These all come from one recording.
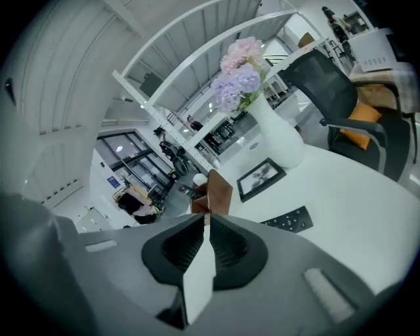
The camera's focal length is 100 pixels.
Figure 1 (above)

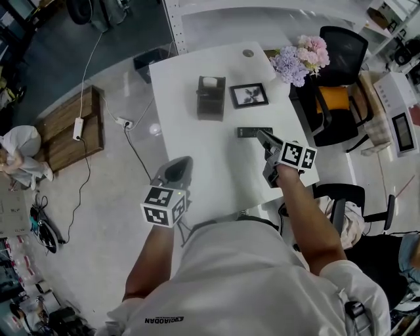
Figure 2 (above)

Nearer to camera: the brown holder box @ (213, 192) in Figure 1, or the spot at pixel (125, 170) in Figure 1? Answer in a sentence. Of the brown holder box @ (213, 192) in Figure 1 and the spot at pixel (125, 170) in Figure 1, the camera is closer to the brown holder box @ (213, 192) in Figure 1.
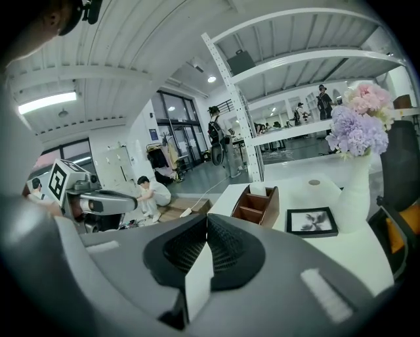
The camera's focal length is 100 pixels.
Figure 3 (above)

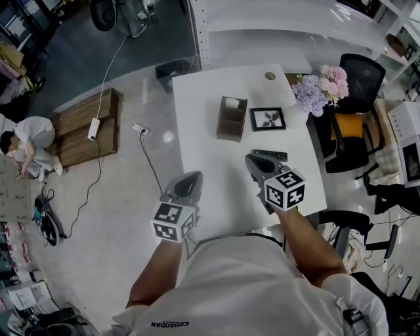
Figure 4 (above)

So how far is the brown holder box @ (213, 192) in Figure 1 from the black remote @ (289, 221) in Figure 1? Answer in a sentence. The brown holder box @ (213, 192) in Figure 1 and the black remote @ (289, 221) in Figure 1 sit about 0.7 feet from each other.
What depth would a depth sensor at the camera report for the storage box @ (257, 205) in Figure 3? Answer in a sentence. Measured from the camera, the storage box @ (257, 205) in Figure 3 is 1.0 feet away.
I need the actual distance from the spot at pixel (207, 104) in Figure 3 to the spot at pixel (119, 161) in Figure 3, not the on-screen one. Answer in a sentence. The direct distance between the spot at pixel (207, 104) in Figure 3 and the spot at pixel (119, 161) in Figure 3 works out to 19.7 feet.
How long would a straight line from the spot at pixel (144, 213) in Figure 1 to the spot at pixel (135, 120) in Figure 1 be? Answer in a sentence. A string stretched from the spot at pixel (144, 213) in Figure 1 to the spot at pixel (135, 120) in Figure 1 would measure 16.1 feet.
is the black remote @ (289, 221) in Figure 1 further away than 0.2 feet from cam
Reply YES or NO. YES
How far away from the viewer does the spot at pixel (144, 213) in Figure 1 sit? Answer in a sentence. The distance from the camera to the spot at pixel (144, 213) in Figure 1 is 8.9 feet.
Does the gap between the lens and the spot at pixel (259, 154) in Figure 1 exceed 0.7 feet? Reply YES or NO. YES
